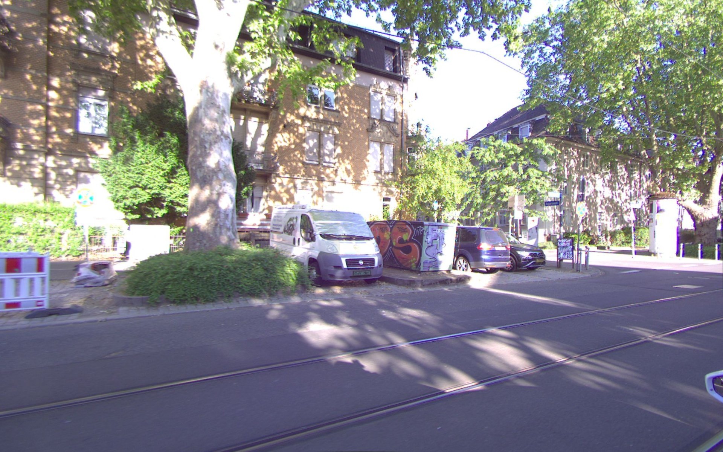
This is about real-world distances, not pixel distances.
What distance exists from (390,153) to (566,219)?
72.5 feet

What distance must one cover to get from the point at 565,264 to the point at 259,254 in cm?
1381

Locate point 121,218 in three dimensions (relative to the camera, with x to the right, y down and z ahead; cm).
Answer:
(-1027, -42, 1566)

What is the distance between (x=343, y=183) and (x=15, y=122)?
16206 mm

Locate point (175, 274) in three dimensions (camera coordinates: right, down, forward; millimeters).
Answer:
(-3878, 906, 7628)

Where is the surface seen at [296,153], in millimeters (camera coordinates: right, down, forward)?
(-4158, -4472, 22951)

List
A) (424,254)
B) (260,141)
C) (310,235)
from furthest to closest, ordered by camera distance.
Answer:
(260,141) → (424,254) → (310,235)

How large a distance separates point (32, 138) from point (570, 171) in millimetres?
41845

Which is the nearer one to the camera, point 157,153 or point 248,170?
point 157,153

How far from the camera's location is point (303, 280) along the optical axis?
9.11 meters

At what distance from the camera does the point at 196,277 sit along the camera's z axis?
7822 millimetres

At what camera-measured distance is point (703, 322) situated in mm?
6424

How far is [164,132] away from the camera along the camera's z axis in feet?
52.0

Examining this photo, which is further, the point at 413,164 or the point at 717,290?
the point at 413,164

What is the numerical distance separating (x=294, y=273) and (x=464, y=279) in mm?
5497

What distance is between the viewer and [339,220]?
35.9 feet

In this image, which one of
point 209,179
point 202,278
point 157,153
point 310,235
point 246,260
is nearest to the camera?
point 202,278

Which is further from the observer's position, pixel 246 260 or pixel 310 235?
pixel 310 235

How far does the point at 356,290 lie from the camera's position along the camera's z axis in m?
9.56

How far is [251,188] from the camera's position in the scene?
19.7 m

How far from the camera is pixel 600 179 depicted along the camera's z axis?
40956 mm

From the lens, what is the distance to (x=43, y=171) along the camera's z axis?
661 inches

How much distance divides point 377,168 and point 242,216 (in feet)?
33.9
